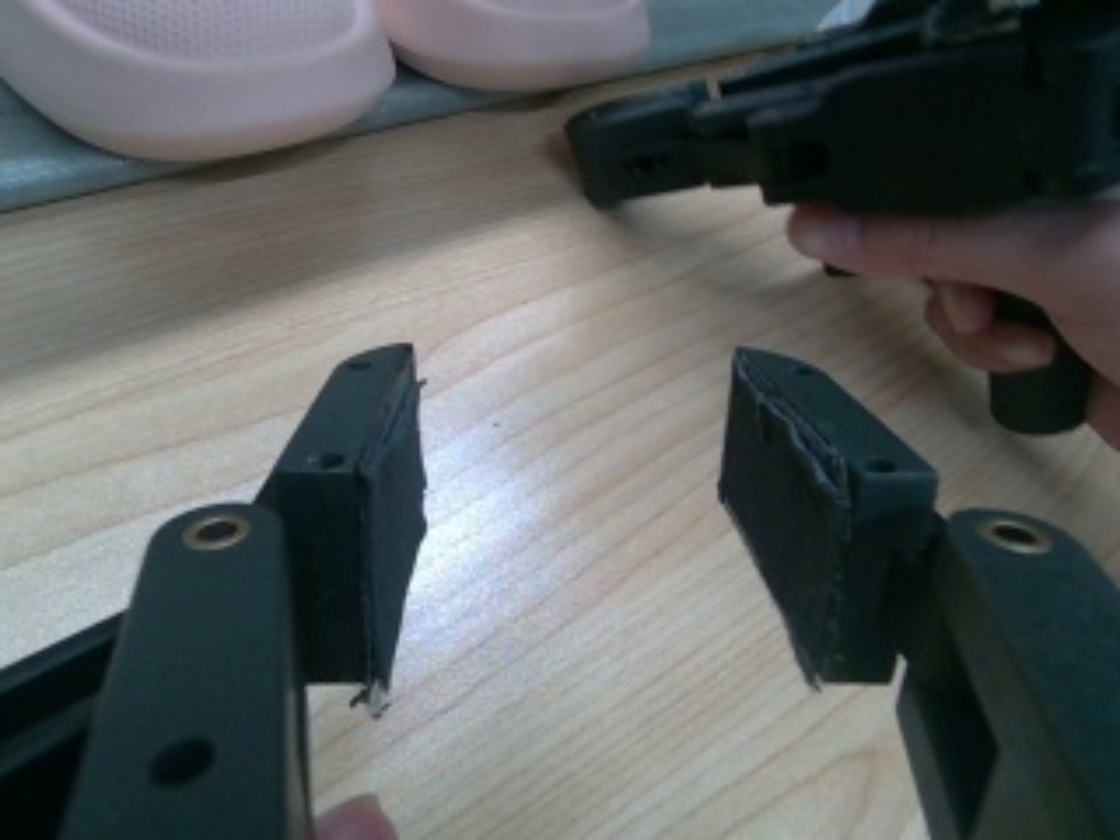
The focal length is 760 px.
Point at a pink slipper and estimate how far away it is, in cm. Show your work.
Position in the image: (176, 78)
Opposite edges: (5, 80), (390, 80)
Span in the image = 390 - 5 = 385 px
Real span ≈ 8.3 cm
Distance = focal length · real span / span in the image = 760 · 8.3 / 385 = 16.4 cm
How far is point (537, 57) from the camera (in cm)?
20.8
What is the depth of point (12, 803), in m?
0.06
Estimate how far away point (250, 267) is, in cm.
17.9
